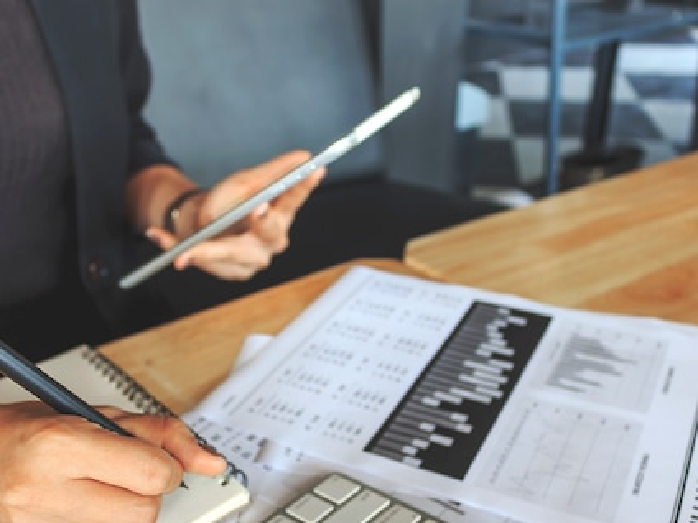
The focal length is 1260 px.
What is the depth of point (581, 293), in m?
0.73
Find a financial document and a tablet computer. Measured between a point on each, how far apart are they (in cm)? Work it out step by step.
Financial document: pixel (534, 416), depth ≈ 60.3 cm
Tablet computer: pixel (277, 186), depth ≈ 66.7 cm
Offset in the image plane ≈ 17.2 cm
Depth offset = 66.7 − 60.3 = 6.4 cm
Distance = √(offset in the image plane² + depth offset²) = √(17.2² + 6.4²) = 18.4 cm
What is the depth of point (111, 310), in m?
0.91
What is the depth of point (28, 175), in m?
0.86
